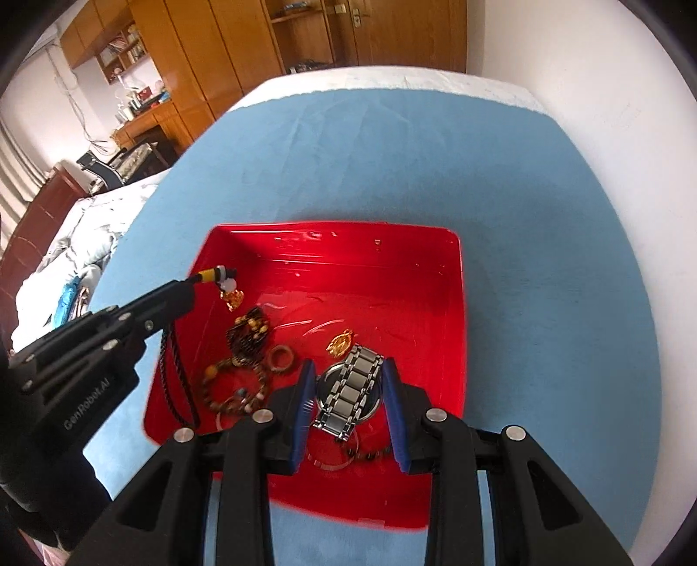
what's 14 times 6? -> 14 times 6 is 84.
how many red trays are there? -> Just one
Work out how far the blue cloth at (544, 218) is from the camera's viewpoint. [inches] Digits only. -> 11.1
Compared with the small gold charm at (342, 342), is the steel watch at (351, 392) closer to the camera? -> yes
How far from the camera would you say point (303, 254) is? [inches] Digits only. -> 10.9
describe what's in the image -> A black gripper holds a silver watch over a red tray of bracelets and small gold pieces on a blue-covered surface, with a bed and wooden cabinets behind.
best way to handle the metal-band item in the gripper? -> Grip gently, avoid scratching it
